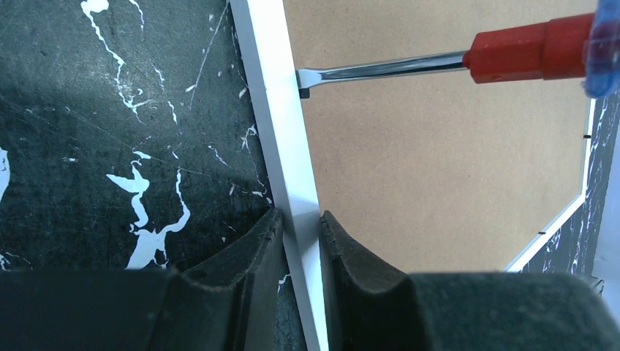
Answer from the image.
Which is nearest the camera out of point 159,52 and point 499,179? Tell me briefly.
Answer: Looks like point 159,52.
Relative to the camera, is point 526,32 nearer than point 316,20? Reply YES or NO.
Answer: YES
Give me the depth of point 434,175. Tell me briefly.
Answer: Depth: 209 mm.
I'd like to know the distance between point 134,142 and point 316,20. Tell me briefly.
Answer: Approximately 91 mm.
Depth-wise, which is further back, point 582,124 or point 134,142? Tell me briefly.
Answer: It would be point 582,124.
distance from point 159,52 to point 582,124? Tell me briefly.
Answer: Around 466 mm, point to point.
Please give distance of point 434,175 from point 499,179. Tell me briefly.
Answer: Looks like 97 mm.
